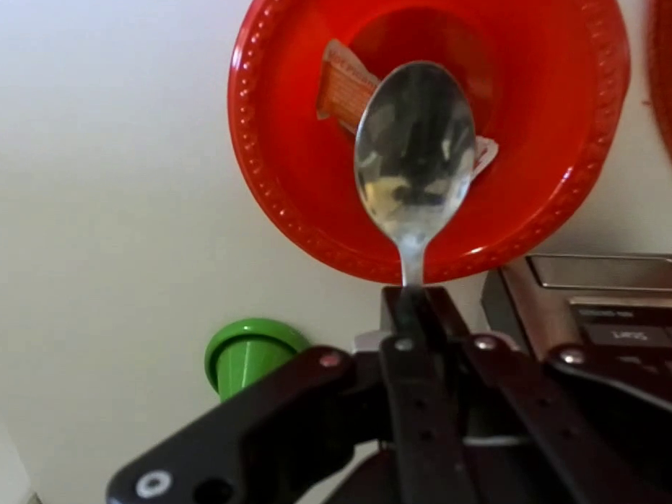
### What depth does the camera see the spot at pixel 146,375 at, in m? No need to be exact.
about 0.35m

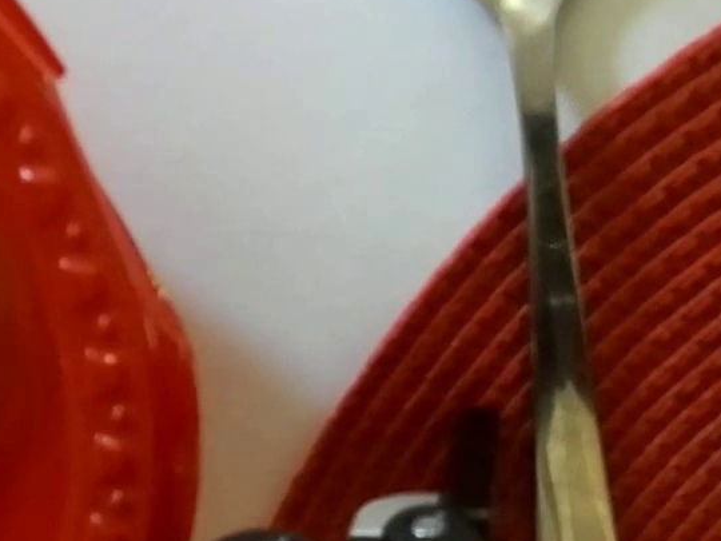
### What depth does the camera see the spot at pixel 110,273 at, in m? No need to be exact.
about 0.12m

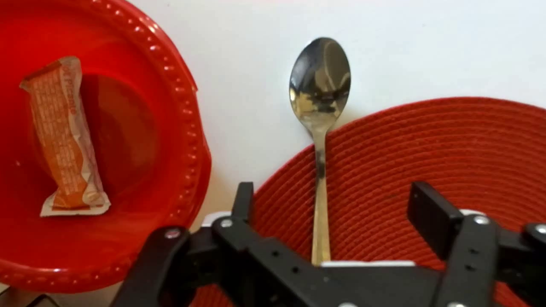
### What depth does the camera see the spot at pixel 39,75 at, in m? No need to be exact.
about 0.17m

